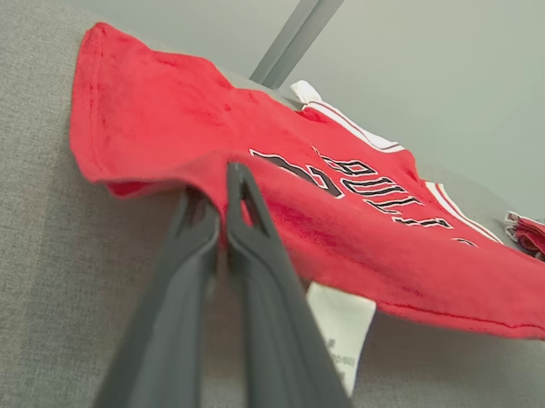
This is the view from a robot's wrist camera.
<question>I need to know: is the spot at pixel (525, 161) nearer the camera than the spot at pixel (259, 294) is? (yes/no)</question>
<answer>no</answer>
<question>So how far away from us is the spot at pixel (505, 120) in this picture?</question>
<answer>40.7 inches</answer>
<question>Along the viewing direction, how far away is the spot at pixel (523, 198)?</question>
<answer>50.2 inches</answer>
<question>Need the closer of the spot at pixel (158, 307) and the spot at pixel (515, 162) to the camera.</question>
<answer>the spot at pixel (158, 307)</answer>
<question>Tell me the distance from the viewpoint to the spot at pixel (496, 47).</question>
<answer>34.3 inches</answer>
